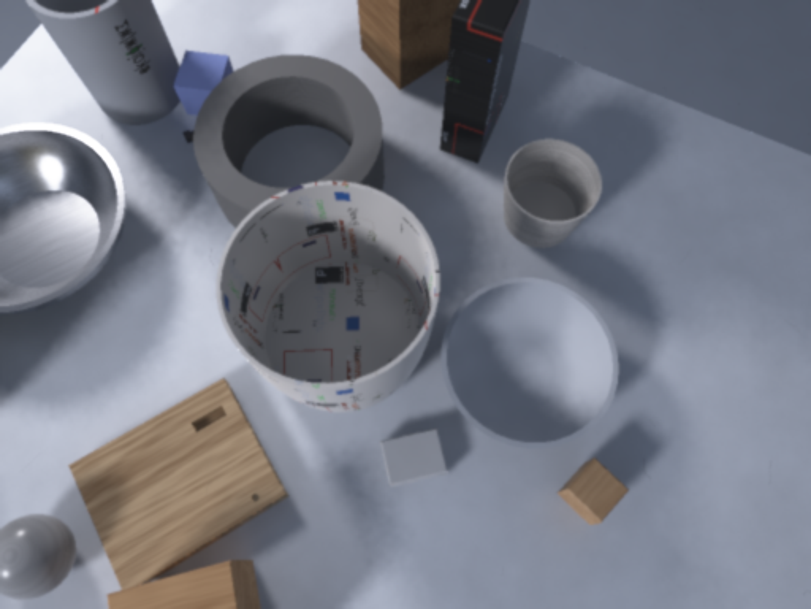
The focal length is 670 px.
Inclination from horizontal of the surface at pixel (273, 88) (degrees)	89
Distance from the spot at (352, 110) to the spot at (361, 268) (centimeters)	9
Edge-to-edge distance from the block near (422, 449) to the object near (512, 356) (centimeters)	2
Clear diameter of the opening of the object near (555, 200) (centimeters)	5
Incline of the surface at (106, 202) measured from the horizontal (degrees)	45
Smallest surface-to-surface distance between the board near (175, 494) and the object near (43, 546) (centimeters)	1
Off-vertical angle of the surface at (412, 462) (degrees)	90
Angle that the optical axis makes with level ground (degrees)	69
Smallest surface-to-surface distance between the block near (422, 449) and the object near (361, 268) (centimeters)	2
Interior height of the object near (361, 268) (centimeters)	8
